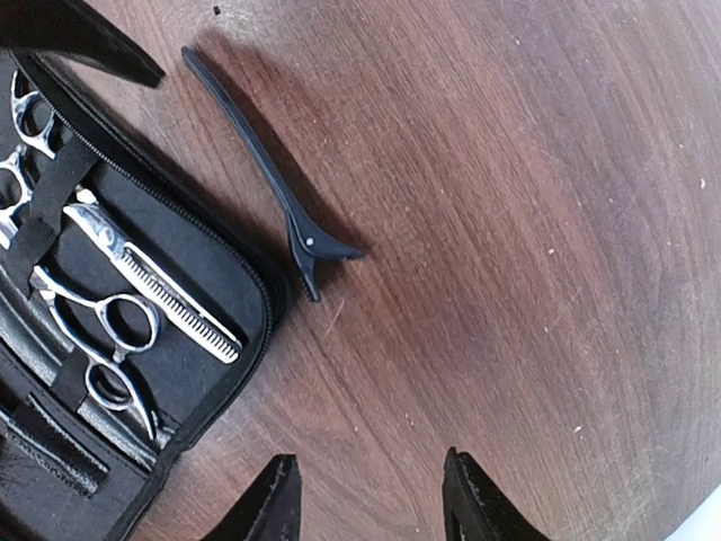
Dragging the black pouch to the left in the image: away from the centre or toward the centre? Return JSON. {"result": "away from the centre"}
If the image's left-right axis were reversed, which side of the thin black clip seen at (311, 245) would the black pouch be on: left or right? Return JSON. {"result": "right"}
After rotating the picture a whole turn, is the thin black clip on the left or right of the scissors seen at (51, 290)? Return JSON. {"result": "right"}
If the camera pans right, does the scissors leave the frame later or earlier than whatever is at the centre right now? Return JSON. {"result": "earlier"}
